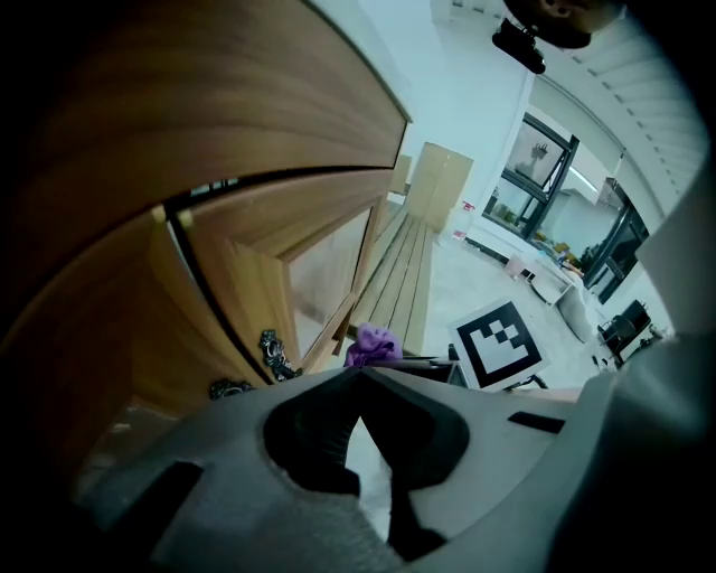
Operator: Which sits in front relative to the camera, pixel (391, 165) or pixel (445, 298)? Tell me briefly.
Robot: Looks like pixel (391, 165).
Operator: Is the separation between pixel (441, 287) and the camera under 200 centimeters?
Robot: Yes
Operator: Distance, pixel (441, 287) to pixel (408, 198)? (Unit: centimetres) Answer in a sentence.
Robot: That's roughly 139.3 centimeters.
Operator: Between pixel (408, 198) and pixel (219, 296), what's closest to the camera? Answer in a sentence.
Robot: Pixel (219, 296) is closest.
